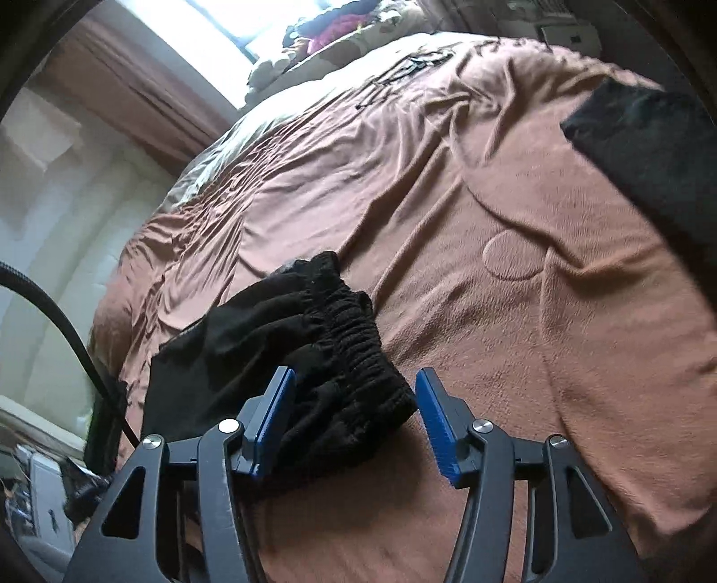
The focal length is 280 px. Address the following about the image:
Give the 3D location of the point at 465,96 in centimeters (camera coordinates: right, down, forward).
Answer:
(15.3, -30.1, 30.4)

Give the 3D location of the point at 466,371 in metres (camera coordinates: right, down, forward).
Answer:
(0.070, 0.040, 0.175)

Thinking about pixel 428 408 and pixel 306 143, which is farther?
pixel 306 143

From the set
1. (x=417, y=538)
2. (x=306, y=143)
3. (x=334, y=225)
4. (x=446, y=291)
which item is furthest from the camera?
(x=306, y=143)

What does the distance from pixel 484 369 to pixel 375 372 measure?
0.234ft

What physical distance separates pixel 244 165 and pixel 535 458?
2.847ft

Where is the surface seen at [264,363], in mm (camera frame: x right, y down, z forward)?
(-64, 37, 187)

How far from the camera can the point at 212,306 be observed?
0.41 meters

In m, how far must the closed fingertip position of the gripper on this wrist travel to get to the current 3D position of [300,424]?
0.05

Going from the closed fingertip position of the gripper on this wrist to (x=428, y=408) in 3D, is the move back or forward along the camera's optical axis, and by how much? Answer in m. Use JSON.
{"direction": "back", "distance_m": 0.032}

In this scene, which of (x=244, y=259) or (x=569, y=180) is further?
(x=244, y=259)

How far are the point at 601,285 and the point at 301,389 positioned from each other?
0.653 feet

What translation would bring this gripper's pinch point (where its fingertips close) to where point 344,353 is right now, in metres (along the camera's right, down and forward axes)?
(-0.009, -0.011, 0.039)

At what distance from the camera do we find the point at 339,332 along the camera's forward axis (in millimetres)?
179

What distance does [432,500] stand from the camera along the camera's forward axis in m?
0.14

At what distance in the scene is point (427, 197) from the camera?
0.27 meters

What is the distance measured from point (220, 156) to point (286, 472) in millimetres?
1012

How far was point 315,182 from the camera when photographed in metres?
0.40

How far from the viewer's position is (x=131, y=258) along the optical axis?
754mm

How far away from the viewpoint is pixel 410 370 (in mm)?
196

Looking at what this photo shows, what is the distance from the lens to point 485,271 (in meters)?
0.20

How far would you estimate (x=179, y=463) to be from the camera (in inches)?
2.48

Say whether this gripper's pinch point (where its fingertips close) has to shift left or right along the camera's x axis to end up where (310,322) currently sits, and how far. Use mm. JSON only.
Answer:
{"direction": "left", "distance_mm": 32}

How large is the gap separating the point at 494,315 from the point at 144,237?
1058 millimetres

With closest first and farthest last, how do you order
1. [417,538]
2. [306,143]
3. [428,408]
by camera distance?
[428,408] → [417,538] → [306,143]

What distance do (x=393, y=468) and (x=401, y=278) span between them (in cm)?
14.7
